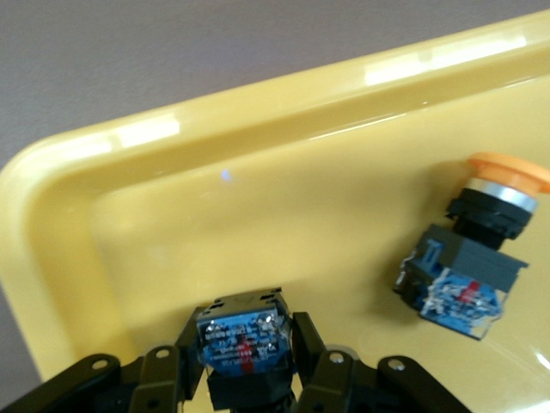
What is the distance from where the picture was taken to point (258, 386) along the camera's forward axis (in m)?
0.133

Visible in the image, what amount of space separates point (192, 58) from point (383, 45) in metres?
0.089

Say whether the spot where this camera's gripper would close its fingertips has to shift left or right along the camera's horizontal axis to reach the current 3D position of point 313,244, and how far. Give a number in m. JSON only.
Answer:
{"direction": "right", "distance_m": 0.028}

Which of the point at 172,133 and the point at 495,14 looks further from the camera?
the point at 495,14

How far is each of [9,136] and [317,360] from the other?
0.158m

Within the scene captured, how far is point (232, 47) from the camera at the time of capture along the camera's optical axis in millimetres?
149

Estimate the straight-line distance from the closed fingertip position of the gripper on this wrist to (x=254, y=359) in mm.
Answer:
32

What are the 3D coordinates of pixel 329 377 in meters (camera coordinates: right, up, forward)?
(0.016, -0.052, 0.101)

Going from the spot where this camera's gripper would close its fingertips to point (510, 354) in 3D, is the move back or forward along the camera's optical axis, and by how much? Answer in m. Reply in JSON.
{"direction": "forward", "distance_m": 0.020}

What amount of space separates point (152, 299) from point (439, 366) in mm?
156

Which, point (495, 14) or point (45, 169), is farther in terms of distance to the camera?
point (495, 14)

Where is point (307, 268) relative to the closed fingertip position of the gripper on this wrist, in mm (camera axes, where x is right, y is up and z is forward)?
(26, 30, 0)

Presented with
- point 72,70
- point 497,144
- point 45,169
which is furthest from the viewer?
point 497,144

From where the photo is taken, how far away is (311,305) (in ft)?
0.546

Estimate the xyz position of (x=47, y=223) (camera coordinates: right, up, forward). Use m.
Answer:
(-0.088, -0.006, 0.126)

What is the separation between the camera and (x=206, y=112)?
12.2 centimetres

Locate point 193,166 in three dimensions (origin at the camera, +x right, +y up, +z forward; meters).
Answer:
(-0.038, 0.019, 0.150)

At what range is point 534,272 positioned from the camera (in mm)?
180

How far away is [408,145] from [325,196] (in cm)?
4.8

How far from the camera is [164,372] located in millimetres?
104

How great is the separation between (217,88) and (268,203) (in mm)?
57

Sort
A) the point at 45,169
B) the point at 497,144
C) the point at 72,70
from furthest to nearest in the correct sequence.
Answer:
the point at 497,144 → the point at 72,70 → the point at 45,169

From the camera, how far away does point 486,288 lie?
5.61 inches

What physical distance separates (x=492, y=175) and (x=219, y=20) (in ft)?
0.449

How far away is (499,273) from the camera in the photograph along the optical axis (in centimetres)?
14.2

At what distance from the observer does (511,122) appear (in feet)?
0.549
